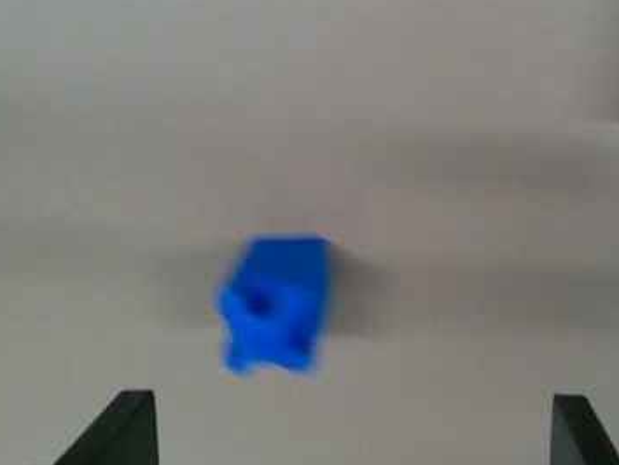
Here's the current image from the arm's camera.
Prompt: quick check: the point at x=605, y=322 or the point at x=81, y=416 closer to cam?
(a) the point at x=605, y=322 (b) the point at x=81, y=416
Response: a

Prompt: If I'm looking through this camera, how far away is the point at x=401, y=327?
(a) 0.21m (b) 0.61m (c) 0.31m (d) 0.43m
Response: d

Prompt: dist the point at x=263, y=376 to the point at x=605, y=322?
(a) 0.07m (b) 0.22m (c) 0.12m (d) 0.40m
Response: b

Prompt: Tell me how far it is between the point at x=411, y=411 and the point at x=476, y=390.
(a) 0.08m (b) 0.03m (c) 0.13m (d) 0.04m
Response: d

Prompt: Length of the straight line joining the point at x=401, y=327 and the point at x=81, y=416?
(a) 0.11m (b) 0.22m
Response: b

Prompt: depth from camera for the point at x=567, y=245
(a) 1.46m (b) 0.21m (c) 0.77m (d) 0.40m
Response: d

